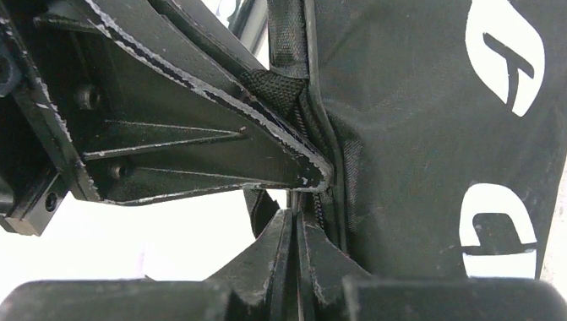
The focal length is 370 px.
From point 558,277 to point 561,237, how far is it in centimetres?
2.6

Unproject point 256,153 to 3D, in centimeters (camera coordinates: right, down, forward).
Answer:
(-0.9, -0.2, 12.4)

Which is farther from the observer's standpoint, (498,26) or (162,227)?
(162,227)

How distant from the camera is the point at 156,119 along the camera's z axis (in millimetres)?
117

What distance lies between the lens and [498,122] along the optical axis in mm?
252

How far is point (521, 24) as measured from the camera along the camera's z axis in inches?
9.88

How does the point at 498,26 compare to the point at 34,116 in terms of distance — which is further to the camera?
the point at 498,26

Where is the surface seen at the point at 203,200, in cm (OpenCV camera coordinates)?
(-12.1, 6.1, 56.2)

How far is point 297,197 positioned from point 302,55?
0.051 m

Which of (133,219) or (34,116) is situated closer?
(34,116)

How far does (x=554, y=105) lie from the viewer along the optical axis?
23.9 cm

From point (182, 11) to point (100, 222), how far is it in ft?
2.221

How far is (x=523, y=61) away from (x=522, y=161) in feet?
0.233

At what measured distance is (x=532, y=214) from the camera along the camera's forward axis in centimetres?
23.5

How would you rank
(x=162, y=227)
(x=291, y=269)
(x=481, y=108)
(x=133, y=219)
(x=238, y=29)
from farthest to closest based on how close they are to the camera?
(x=133, y=219) → (x=162, y=227) → (x=238, y=29) → (x=481, y=108) → (x=291, y=269)

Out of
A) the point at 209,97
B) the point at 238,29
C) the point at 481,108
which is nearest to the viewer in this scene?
the point at 209,97

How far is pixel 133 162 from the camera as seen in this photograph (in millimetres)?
130

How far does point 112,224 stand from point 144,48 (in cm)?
69.5

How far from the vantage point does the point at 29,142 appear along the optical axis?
0.113 m

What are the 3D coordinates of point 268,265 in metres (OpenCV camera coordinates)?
(-0.004, 0.025, 0.087)

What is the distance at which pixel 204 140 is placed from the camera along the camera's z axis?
0.387ft

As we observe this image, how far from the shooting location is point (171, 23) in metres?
0.107

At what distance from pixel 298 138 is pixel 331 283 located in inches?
2.34
